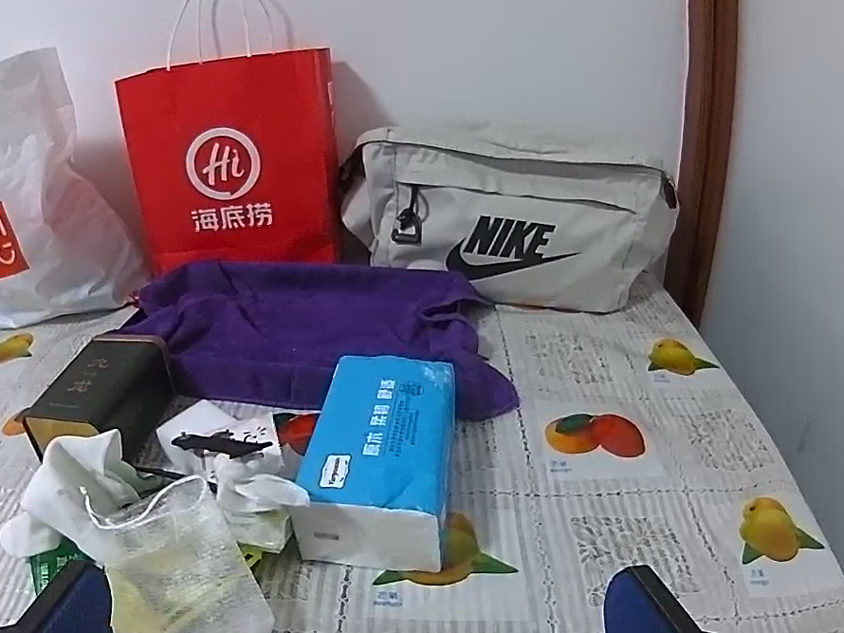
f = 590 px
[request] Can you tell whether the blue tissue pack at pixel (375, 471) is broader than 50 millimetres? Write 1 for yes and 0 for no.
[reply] 1
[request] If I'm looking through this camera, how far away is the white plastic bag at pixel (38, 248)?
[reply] Maybe 570 millimetres.
